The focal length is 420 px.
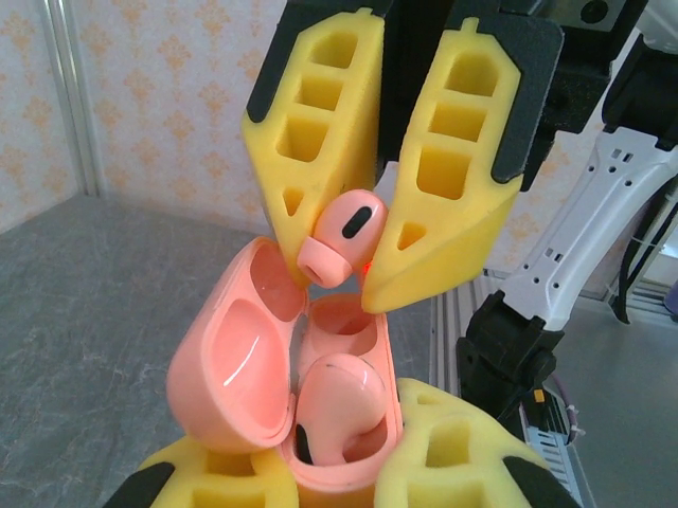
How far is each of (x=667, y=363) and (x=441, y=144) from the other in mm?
742

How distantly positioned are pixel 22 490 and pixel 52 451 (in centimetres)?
3.6

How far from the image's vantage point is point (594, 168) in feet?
1.26

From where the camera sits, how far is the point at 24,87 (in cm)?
67.8

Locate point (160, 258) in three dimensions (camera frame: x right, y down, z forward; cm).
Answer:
(-28.0, 0.6, 67.0)

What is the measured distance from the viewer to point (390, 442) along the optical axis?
6.5 centimetres

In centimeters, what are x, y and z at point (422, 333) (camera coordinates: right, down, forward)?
(12.8, 11.4, 60.4)

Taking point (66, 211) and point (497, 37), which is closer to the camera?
point (497, 37)

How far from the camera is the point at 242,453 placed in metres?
0.07

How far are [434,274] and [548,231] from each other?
37.5 cm

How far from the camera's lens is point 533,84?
0.09 m

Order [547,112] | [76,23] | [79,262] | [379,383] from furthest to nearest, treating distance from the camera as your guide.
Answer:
[76,23] > [79,262] > [547,112] > [379,383]

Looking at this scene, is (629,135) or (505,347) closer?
(629,135)

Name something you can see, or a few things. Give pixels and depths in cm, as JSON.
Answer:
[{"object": "open coral-pink charging case", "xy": [235, 365], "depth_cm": 6.7}]

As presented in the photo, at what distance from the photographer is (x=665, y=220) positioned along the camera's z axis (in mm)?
601

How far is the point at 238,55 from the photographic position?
2.218 feet

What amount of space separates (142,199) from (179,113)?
0.21 m

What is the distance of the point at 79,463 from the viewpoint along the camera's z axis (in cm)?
38.5
